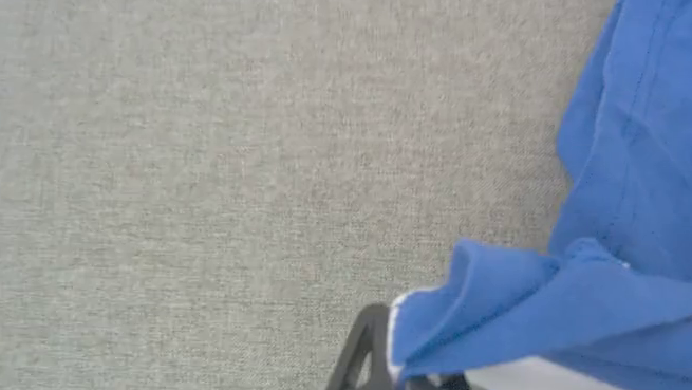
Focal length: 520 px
Query: Checking: how far is the spot at (273, 260) from my camera right now?
A) 6.5cm
B) 30.2cm
C) 18.1cm
D) 10.8cm
Result: C
Query: How far off is the spot at (182, 272) from whoever took this picture?
A) 32.0cm
B) 18.5cm
Result: B
Query: Along the viewing direction, how far away is the spot at (151, 316)?
A) 18.3cm
B) 9.0cm
Result: A
Query: Along the viewing direction, how far away is the spot at (111, 164)?
A) 29.3cm
B) 20.1cm
Result: B
Query: What's the distance from my viewpoint to the spot at (123, 384)?
A) 17.9cm
B) 35.3cm
Result: A
Query: How much is the distance from the spot at (150, 239) to the spot at (182, 272)?
Result: 1.7cm
